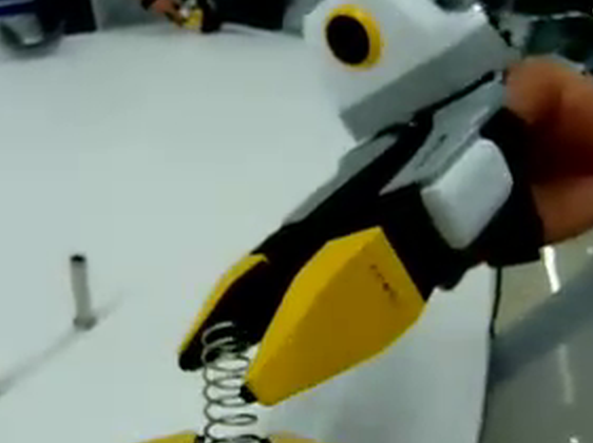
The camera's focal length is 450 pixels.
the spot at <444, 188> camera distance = 12cm
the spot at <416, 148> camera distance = 17cm
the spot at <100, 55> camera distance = 95cm
